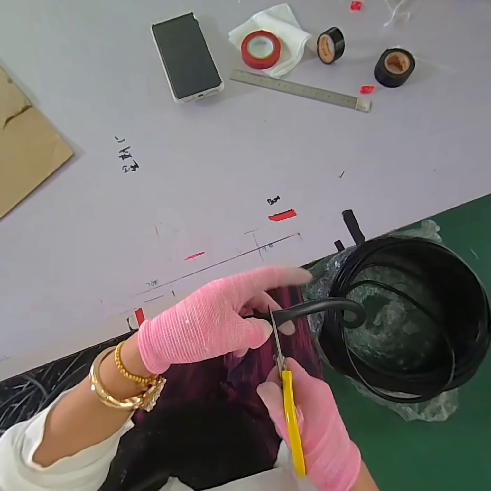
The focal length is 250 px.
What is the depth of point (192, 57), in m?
0.385
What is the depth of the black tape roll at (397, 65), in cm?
38.1
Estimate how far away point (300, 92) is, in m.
0.391
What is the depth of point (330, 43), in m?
0.368
